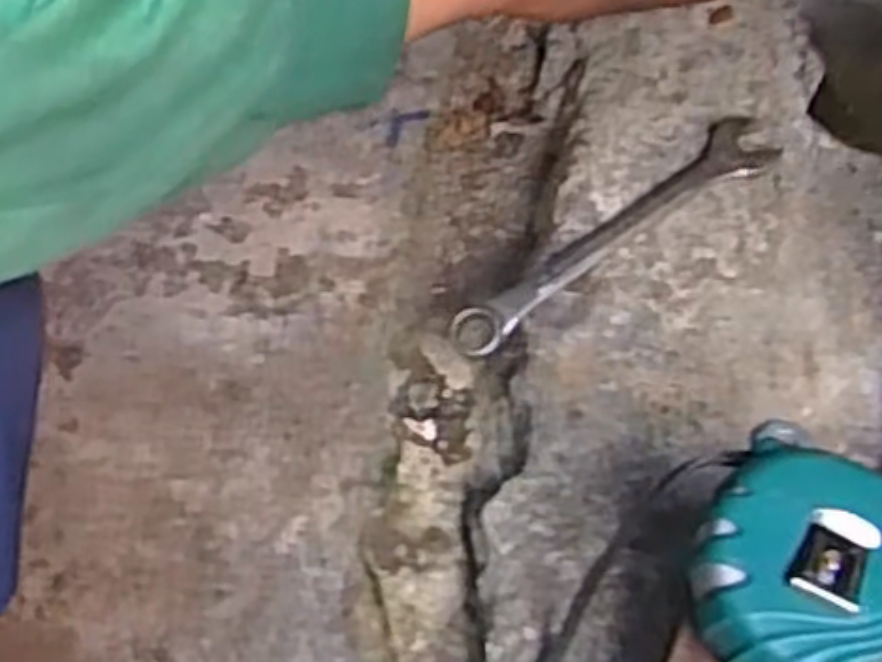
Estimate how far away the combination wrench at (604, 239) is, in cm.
61.6
